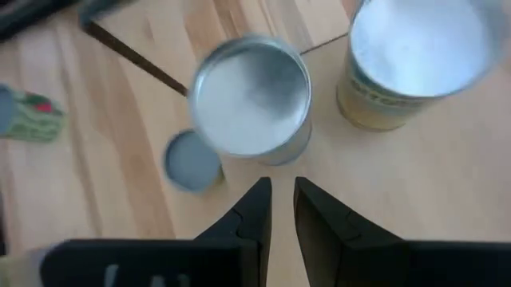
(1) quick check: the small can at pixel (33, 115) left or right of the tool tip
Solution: left
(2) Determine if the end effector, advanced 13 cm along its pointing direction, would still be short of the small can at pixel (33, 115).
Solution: yep
